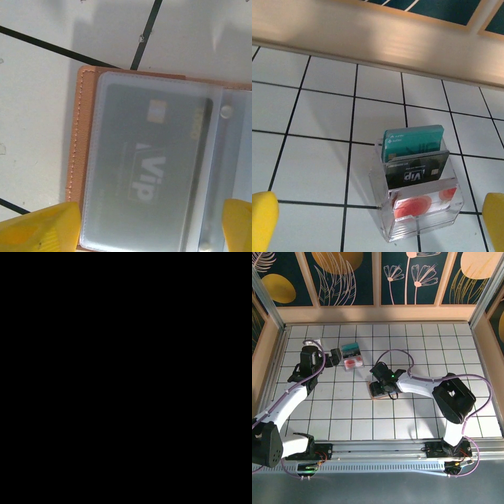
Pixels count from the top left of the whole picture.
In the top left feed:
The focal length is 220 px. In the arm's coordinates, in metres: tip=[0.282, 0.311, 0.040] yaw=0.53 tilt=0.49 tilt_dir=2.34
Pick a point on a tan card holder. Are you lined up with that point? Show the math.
Tan card holder: pixel (78, 136)
Spot straight below the gripper: (154, 199)
Offset right in the picture ≈ -0.043 m
Offset up in the picture ≈ 0.034 m
Picture right, in the arm's axes = (cos(yaw), sin(yaw)) = (cos(0.53), sin(0.53)) = (0.863, 0.506)
Picture up, in the arm's axes = (-sin(yaw), cos(yaw)) = (-0.506, 0.863)
Move = offset right · picture right + offset up · picture up = -0.043 · (0.863, 0.506) + 0.034 · (-0.506, 0.863) = (-0.054, 0.008) m
Goal = tip + move = (0.282, 0.311) + (-0.054, 0.008) = (0.228, 0.319) m
Length of the move = √((-0.054)² + 0.008²) = 0.055 m
Lined up (within 0.02 m)? 0.055 ≥ 0.02, so no
